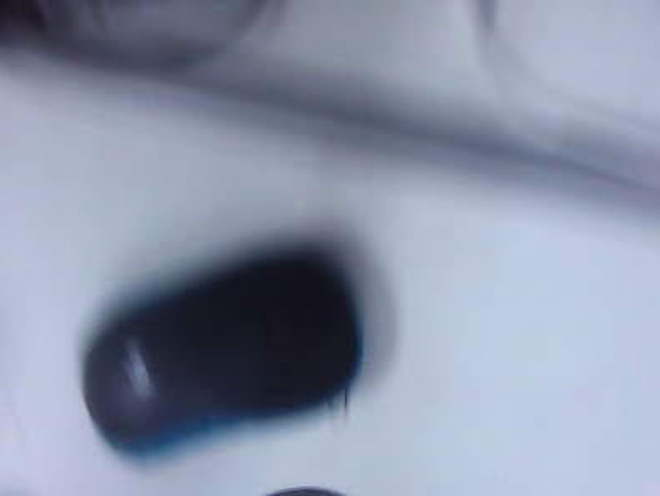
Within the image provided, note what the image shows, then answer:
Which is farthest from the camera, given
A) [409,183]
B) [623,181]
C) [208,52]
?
[208,52]

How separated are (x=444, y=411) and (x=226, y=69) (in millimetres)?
150

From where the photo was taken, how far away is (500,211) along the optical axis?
266 mm

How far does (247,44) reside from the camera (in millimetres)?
294

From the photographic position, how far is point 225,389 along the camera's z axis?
244 millimetres

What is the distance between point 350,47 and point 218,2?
56mm

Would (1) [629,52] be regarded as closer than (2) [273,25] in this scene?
Yes

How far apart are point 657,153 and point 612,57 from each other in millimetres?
39

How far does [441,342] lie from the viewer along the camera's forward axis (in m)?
0.265

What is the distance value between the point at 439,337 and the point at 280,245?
6.7 cm

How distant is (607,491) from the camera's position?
246 millimetres

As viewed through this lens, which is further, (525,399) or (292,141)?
(292,141)

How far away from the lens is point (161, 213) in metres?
0.294

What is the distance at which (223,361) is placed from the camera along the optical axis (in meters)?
0.244

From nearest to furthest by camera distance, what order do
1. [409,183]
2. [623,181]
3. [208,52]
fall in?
1. [623,181]
2. [409,183]
3. [208,52]

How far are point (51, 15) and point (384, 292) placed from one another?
171 mm

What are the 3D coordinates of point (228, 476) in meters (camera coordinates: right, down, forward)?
(-0.036, 0.081, 0.274)

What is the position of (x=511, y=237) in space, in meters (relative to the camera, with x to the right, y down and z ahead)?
(0.064, -0.004, 0.264)

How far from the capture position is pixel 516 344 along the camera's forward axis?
259 millimetres

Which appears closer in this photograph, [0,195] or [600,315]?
[600,315]

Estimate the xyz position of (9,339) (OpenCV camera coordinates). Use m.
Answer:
(-0.121, 0.035, 0.300)

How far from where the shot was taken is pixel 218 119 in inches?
11.44

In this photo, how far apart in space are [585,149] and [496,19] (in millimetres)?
60
